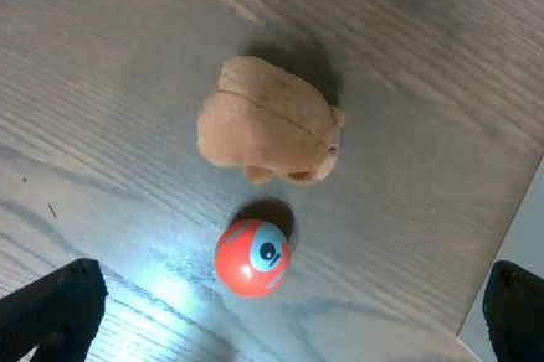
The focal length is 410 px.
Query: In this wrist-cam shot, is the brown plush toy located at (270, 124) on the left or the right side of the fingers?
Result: left
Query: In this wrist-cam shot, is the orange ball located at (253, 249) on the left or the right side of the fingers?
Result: left
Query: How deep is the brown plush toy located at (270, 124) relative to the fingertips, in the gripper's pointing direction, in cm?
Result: 16.9
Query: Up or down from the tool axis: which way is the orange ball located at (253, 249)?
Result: down
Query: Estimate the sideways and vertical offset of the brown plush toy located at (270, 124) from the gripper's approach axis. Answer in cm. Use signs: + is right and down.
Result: (-1.1, 3.5)
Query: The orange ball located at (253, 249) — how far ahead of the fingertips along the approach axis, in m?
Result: 0.156
